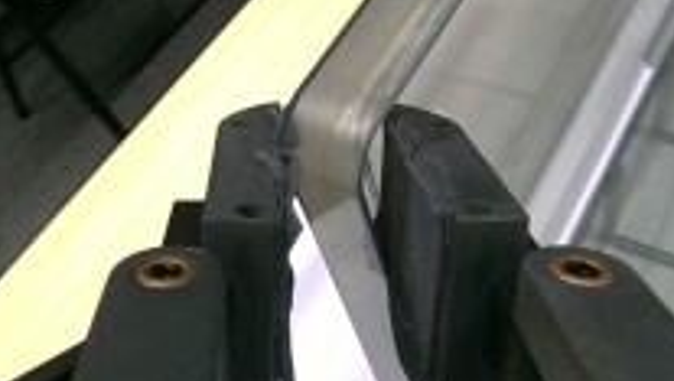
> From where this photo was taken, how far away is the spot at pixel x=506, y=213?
Close to 82 mm.
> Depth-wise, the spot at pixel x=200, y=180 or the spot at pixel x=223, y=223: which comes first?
the spot at pixel x=223, y=223
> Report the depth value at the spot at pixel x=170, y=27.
Maybe 1467 mm.
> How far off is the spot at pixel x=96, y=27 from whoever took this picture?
Looks like 1530 mm.
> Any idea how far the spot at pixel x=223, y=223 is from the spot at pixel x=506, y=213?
Just about 32 mm.
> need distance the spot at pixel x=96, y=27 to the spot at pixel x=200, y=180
Just about 1329 mm.
